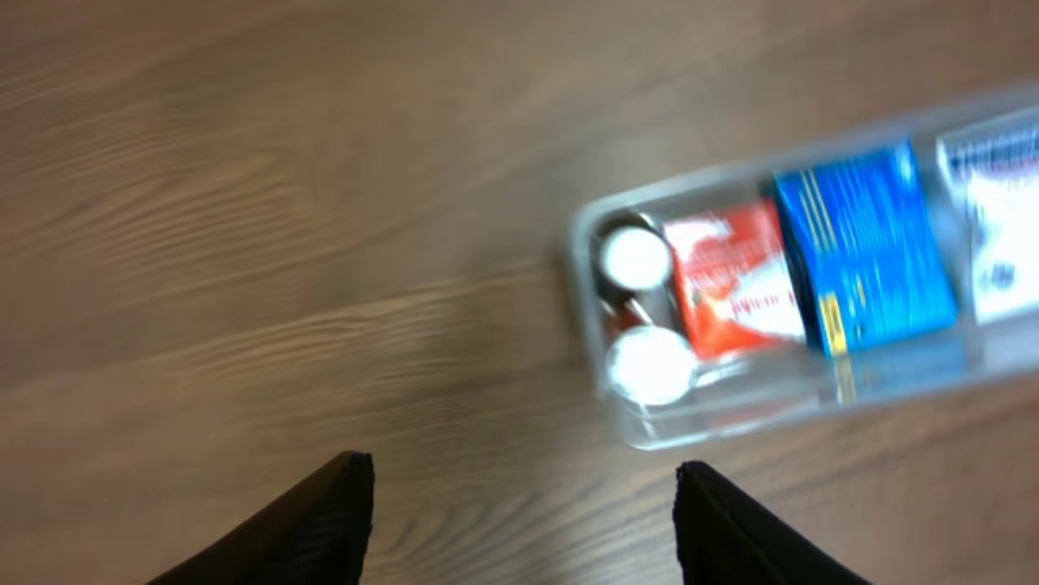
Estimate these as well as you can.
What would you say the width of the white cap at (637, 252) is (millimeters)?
33 mm
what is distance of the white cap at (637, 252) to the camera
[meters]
0.249 m
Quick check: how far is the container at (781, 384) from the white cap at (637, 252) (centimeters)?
18.8 cm
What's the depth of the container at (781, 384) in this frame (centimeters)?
36.2 cm
